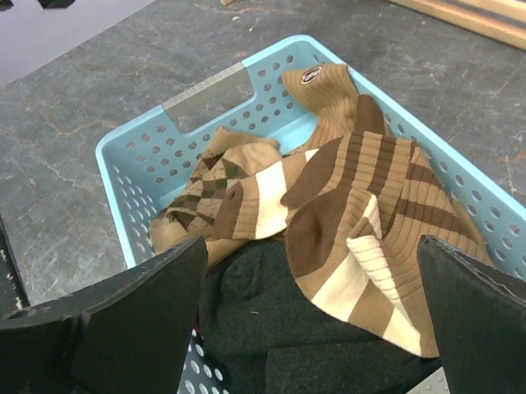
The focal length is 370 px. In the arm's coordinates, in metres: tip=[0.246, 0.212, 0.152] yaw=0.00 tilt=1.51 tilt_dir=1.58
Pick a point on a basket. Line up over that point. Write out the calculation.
Basket: at (148, 153)
Spot straight below the gripper: (339, 318)
Error right in the picture: about -0.164 m
Error up in the picture: about 0.154 m
Picture right, in the arm's axes = (cos(yaw), sin(yaw)) = (cos(0.00), sin(0.00)) = (1.000, 0.000)
Picture up, in the arm's axes = (-sin(yaw), cos(yaw)) = (0.000, 1.000)
Move = error right * picture right + error up * picture up = -0.164 * (1.000, 0.000) + 0.154 * (0.000, 1.000) = (-0.164, 0.154) m
Goal = tip + move = (0.246, 0.212) + (-0.164, 0.154) = (0.082, 0.366) m
Distance to move = sqrt((-0.164)^2 + 0.154^2) = 0.225 m
Lined up to begin with (within 0.02 m)? 0.225 >= 0.02, so no
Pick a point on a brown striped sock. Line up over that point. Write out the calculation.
Brown striped sock: at (321, 87)
Spot straight below the gripper: (339, 318)
Error right in the picture: about -0.005 m
Error up in the picture: about 0.187 m
Picture right, in the arm's axes = (cos(yaw), sin(yaw)) = (cos(0.00), sin(0.00)) = (1.000, 0.000)
Picture up, in the arm's axes = (-sin(yaw), cos(yaw)) = (0.000, 1.000)
Move = error right * picture right + error up * picture up = -0.005 * (1.000, 0.000) + 0.187 * (0.000, 1.000) = (-0.005, 0.187) m
Goal = tip + move = (0.246, 0.212) + (-0.005, 0.187) = (0.241, 0.399) m
Distance to move = sqrt((-0.005)^2 + 0.187^2) = 0.187 m
Lined up to begin with (within 0.02 m)? 0.187 >= 0.02, so no
